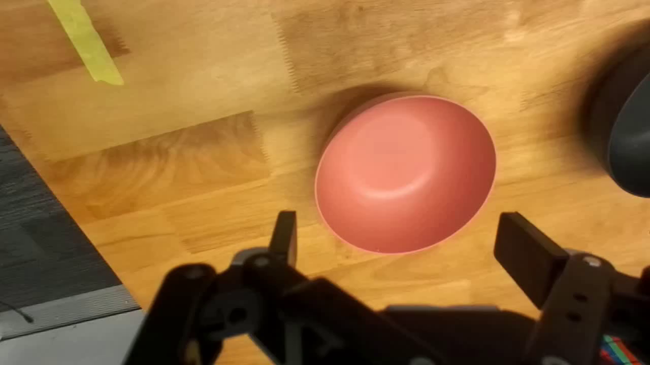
Is pixel <469, 339> further back in the scene than pixel <7, 258>?
1. No
2. Yes
1
Of the two, pixel <343, 227> and pixel <311, 296>, which one is farther back?
1. pixel <311, 296>
2. pixel <343, 227>
2
What's the z-distance of pixel <366, 248> from the camera?
1. 7.7in
2. 15.0in
2
What's the distance from my viewpoint to pixel <502, 38>?
1. 7.5in
2. 13.8in
3. 4.0in
4. 25.6in
2
How far does the camera sit from pixel <375, 192>?
1. 52.6in
2. 16.6in
3. 29.6in
2
What's the length of the vector from pixel <343, 227> to pixel <502, 38>?
1. 9.3in
2. 16.8in
3. 5.2in
1
